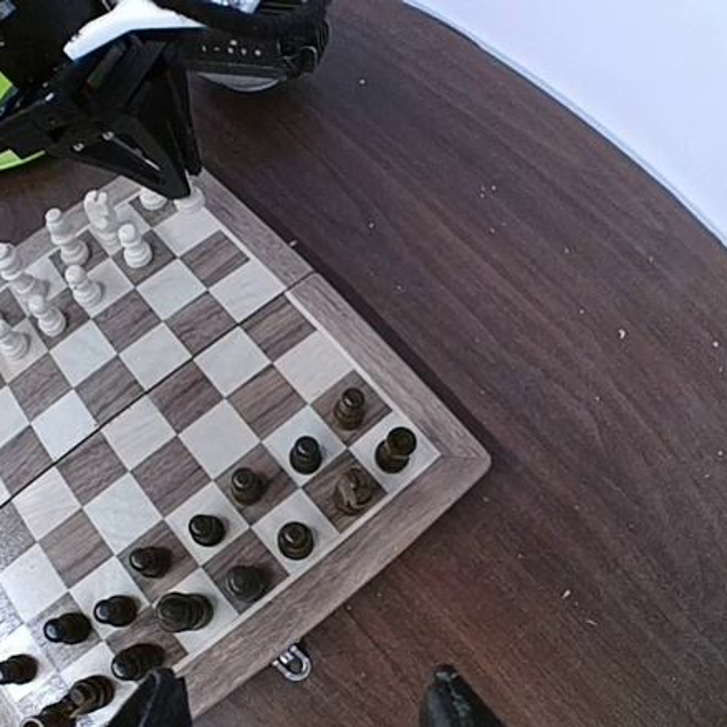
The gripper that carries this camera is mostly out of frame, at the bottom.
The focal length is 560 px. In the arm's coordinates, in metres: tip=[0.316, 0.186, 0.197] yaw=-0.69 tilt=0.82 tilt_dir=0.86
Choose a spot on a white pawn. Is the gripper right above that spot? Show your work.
White pawn: pixel (48, 318)
Going straight down, the gripper lands at: (297, 647)
Error right in the picture: about -0.138 m
Error up in the picture: about 0.170 m
Picture right, in the arm's axes = (cos(yaw), sin(yaw)) = (cos(-0.69), sin(-0.69)) = (0.771, -0.637)
Picture up, in the arm's axes = (-sin(yaw), cos(yaw)) = (0.637, 0.771)
Move = error right * picture right + error up * picture up = -0.138 * (0.771, -0.637) + 0.170 * (0.637, 0.771) = (0.002, 0.219) m
Goal = tip + move = (0.316, 0.186) + (0.002, 0.219) = (0.318, 0.405) m
Length of the move = sqrt(0.002^2 + 0.219^2) = 0.219 m
Lined up (within 0.02 m)? 0.219 >= 0.02, so no
